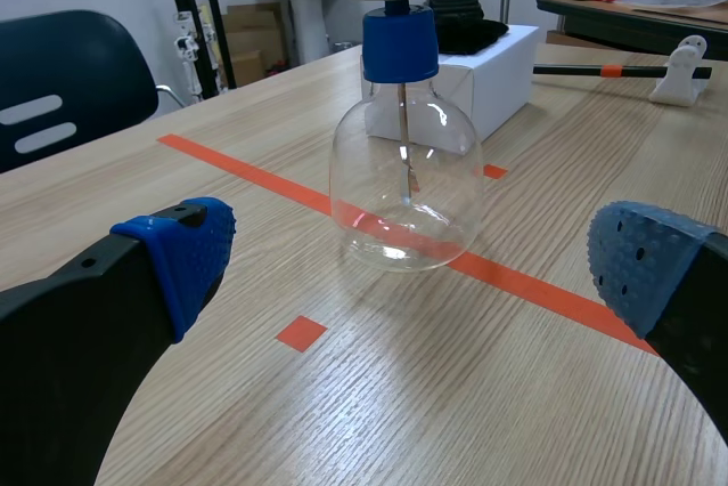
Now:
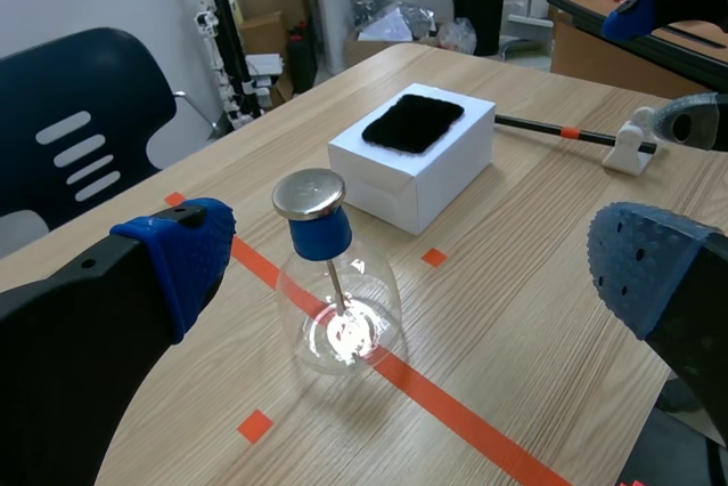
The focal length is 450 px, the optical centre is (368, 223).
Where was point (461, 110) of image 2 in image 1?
[506, 28]
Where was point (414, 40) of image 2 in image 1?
hidden
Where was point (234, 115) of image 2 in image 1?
hidden
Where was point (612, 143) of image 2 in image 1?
[662, 73]
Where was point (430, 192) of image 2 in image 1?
[482, 100]
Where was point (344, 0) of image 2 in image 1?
[322, 43]
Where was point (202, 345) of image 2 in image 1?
hidden
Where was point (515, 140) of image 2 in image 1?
[548, 87]
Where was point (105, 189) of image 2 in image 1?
hidden
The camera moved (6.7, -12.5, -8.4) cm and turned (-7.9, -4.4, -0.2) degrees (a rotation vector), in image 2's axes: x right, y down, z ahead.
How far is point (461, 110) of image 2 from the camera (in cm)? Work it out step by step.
Same point in image 1: (506, 28)
Lens distortion: small
With the camera's turn undone = (506, 28) rotated by (7.9, 4.4, 0.2) degrees = (558, -57)
Shift in y = -57 - 110 = -167 px
Pixels from centre = -57 - 223 = -280 px
Depth = (focal length * move down - pixels from centre * move ahead) / shift = (450 * (-12.5) - (-280) * (-8.4)) / (-167) = (-5625 - 2352) / (-167) = -7977 / (-167) = 47.8 cm
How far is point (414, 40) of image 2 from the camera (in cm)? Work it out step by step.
Same point in image 1: hidden, so can't triangulate
Depth ~ 225.5 cm
